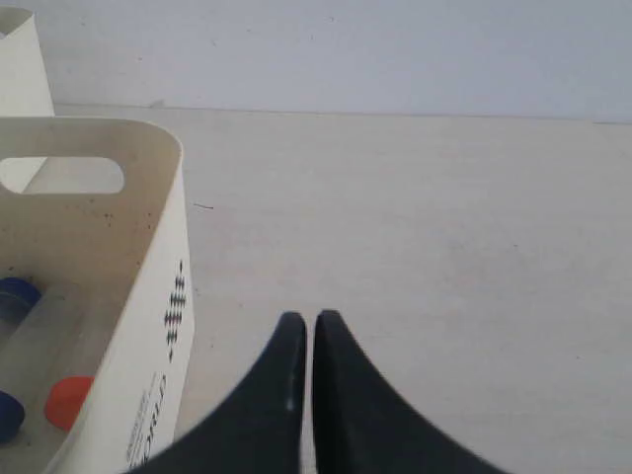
From the viewpoint, the blue cap at [19, 296] is farther than the orange-red cap at [68, 401] by approximately 3 inches.
Relative to the camera, the spot at [87, 96] sits at a depth of 26 inches.
The spot at [425, 438] appears at a camera distance of 3 inches.
Measured from the camera, the spot at [222, 142] sits behind the spot at [273, 277] by 8 inches.
The straight-line distance between the orange-red cap at [68, 401] and the blue cap at [19, 296] is 4 inches.
